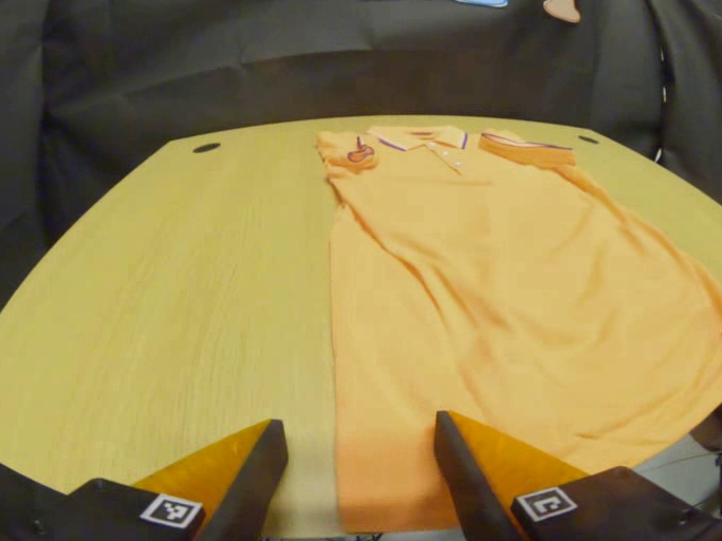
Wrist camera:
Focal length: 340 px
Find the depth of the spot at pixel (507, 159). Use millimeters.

Depth: 472 millimeters.

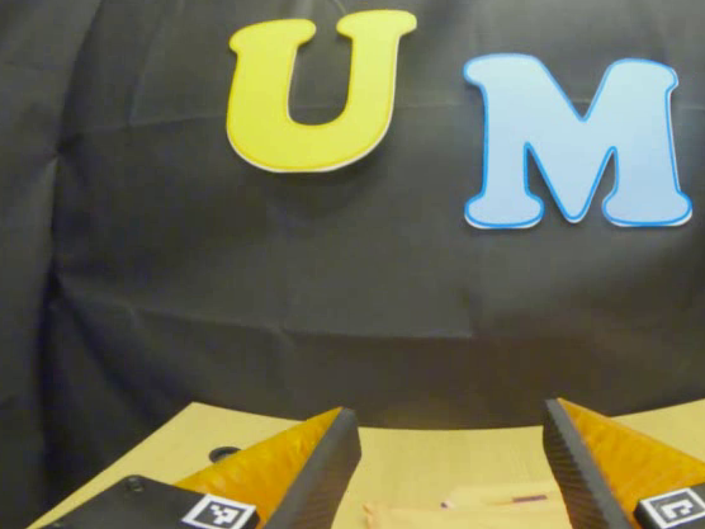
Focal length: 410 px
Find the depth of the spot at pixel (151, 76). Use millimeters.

Depth: 652 millimeters.

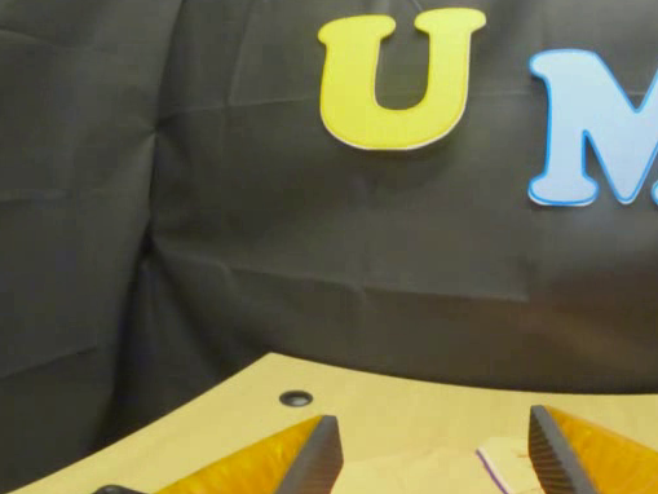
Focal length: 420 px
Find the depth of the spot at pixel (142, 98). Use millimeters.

Depth: 1023 millimeters.

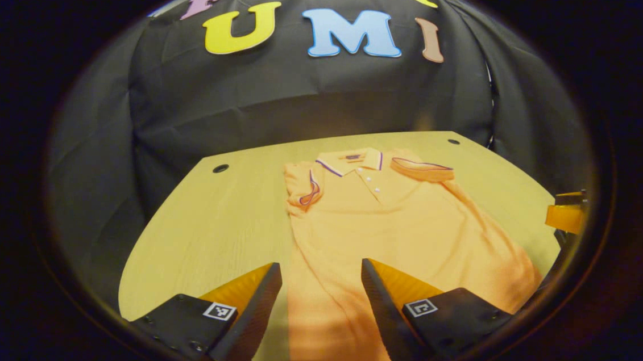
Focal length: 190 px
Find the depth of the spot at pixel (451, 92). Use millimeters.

Depth: 608 millimeters.

